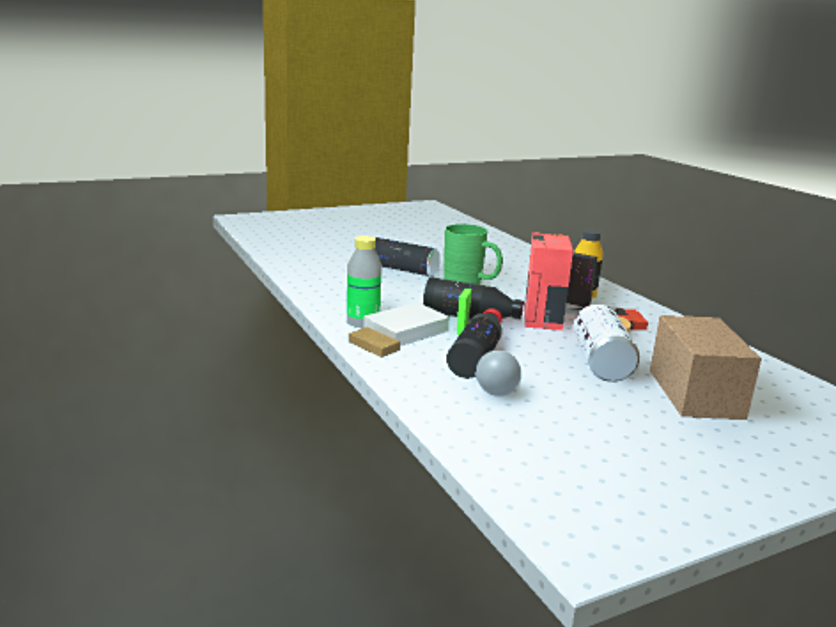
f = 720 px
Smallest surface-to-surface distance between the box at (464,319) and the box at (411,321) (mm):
14
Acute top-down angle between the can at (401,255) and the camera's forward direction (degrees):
66
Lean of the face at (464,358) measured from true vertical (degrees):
0
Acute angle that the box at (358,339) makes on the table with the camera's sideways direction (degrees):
43
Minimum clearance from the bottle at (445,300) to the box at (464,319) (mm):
9
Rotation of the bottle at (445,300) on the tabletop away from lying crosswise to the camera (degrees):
18
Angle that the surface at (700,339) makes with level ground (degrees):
0
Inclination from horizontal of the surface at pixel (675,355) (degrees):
90
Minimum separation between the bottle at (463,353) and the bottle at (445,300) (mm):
19
